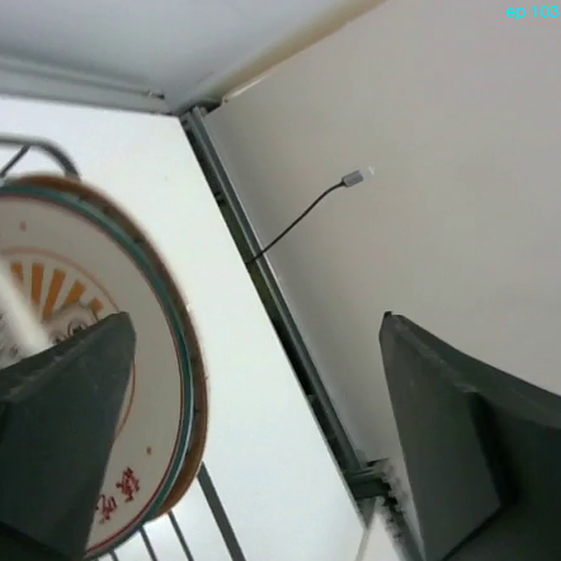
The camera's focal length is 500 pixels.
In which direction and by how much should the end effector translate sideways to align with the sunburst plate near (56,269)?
Left by 103 mm.
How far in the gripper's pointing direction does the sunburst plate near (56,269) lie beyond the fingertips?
Approx. 77 mm.
